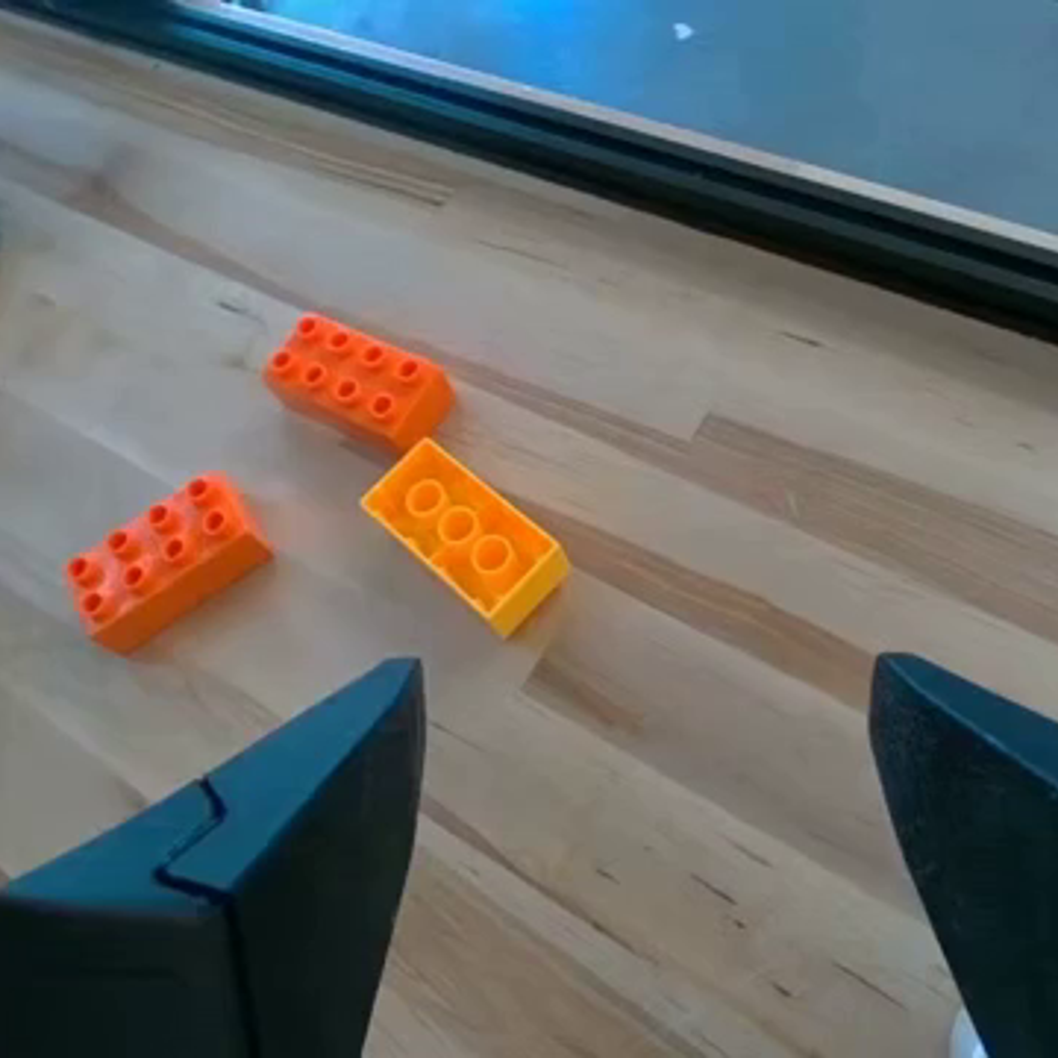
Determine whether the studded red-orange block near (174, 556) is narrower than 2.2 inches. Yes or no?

yes

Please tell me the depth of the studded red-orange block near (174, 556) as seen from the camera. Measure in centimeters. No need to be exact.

32 centimeters

